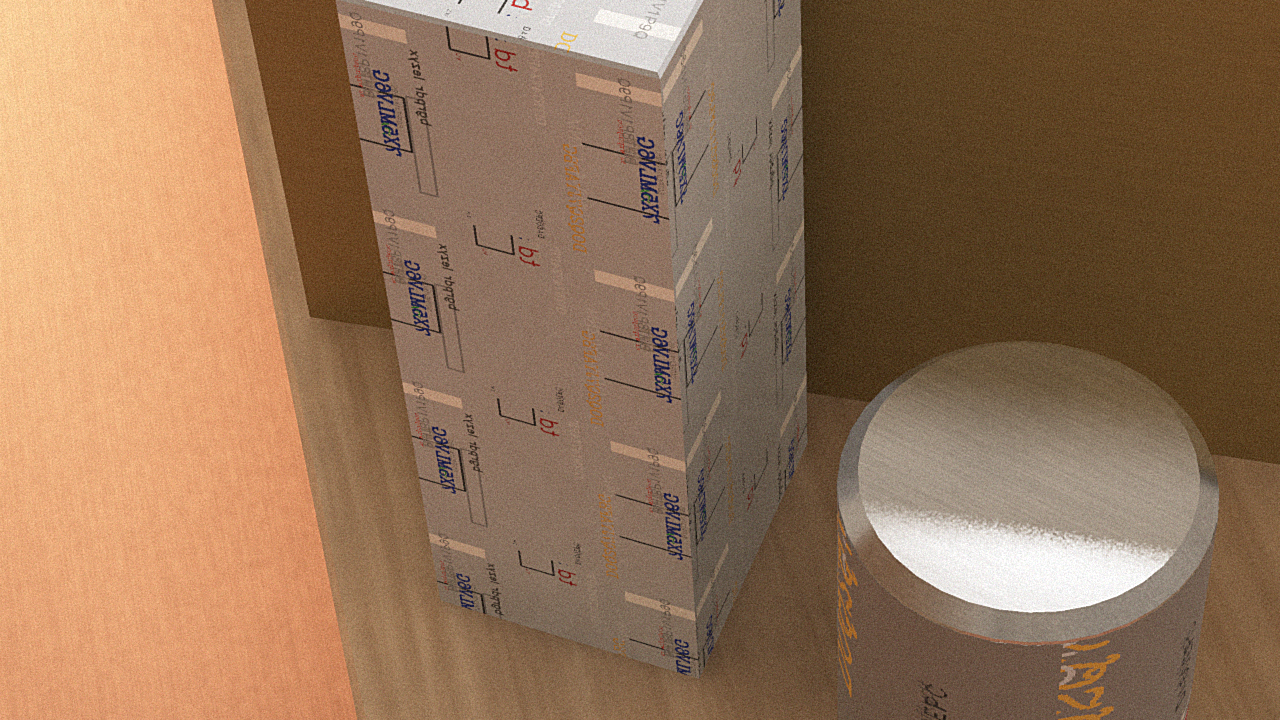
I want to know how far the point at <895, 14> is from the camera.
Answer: About 64.6 centimetres from the camera.
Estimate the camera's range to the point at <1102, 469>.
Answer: That's 59.2 centimetres.
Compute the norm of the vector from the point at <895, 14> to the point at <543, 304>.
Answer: Roughly 10.1 centimetres.
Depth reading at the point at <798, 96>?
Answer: Approximately 64.5 centimetres.
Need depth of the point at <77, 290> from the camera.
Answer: Somewhere near 159.5 centimetres.
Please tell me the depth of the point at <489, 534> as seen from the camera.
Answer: The camera is 68.5 centimetres from the point at <489, 534>.
